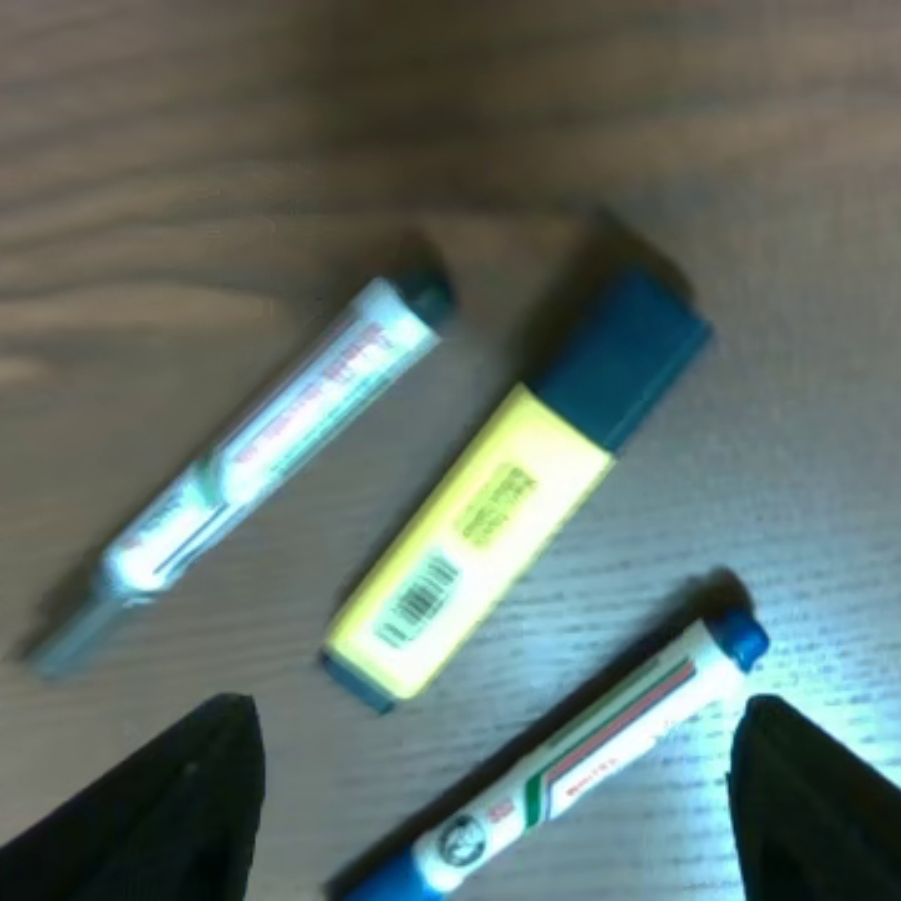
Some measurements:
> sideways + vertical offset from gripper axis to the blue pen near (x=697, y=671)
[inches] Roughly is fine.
Right by 2in and down by 2in.
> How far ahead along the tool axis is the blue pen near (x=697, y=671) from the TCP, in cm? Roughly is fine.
Approximately 7cm.
